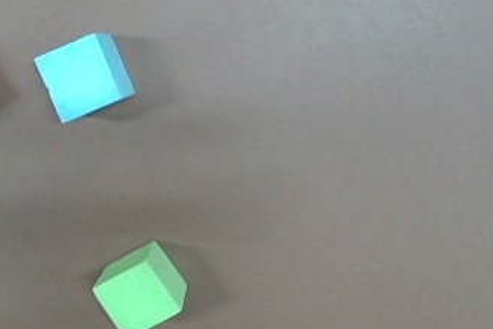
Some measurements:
- Which is nearer to bumping into the top border of the picture: the light blue block at x=82, y=75 or the green block at x=140, y=290?
- the light blue block
- If the image were displayed upside down on a monitor, which of the green block at x=140, y=290 or the light blue block at x=82, y=75 would a viewer see further down the screen?
- the light blue block
